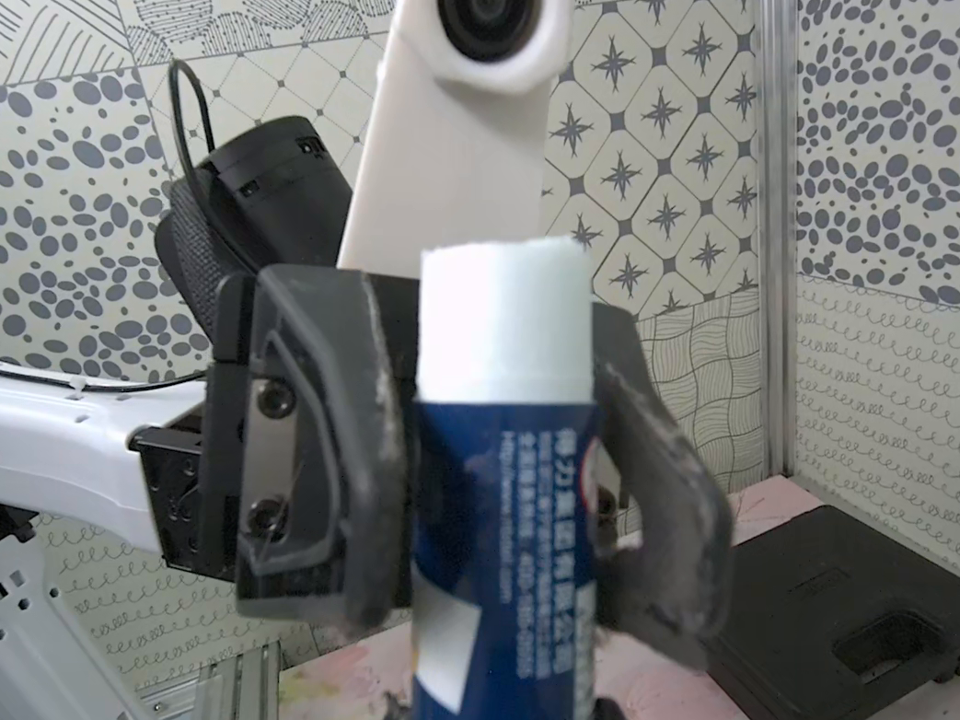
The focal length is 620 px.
**Where would you grab the black case located at (x=853, y=621), its left or right side, to pull it in toward the middle of the image?**
Left.

**If you counted objects on each side of the photo's vertical midline, which side's count, right or left, would leave out the black case located at (x=853, y=621)?**
Left.

